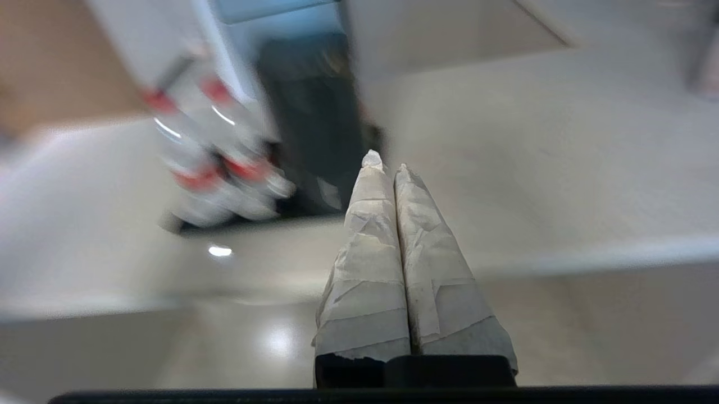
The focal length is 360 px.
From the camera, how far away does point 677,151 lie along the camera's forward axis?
50.3 centimetres

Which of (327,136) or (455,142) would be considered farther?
(455,142)

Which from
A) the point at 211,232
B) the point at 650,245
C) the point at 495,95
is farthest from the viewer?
the point at 495,95

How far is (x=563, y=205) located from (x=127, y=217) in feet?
2.105

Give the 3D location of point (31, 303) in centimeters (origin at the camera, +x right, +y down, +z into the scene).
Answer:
(-43.5, 13.2, 47.4)

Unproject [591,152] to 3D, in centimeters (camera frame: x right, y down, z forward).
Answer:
(34.3, -7.6, 53.1)

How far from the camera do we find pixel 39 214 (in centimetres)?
60.2

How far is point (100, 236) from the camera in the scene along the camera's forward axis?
0.544 metres

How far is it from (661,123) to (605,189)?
19.5 centimetres

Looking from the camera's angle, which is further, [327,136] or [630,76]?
[630,76]

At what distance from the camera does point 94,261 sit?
50.9 centimetres

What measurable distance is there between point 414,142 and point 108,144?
631 millimetres

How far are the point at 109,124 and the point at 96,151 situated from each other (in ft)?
0.354

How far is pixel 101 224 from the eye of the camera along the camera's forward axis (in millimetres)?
563

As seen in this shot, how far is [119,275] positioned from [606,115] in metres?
0.780

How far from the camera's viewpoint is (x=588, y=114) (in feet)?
1.972

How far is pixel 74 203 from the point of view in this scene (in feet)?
2.001

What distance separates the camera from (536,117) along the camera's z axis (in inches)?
24.22

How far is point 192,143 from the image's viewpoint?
50.5 centimetres

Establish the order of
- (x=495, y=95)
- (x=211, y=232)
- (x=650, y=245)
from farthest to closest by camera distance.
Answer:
(x=495, y=95)
(x=211, y=232)
(x=650, y=245)

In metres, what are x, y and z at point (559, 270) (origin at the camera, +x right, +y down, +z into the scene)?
(0.233, 0.078, 0.419)

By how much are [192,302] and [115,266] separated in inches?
5.25

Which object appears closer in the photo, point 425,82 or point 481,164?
point 481,164
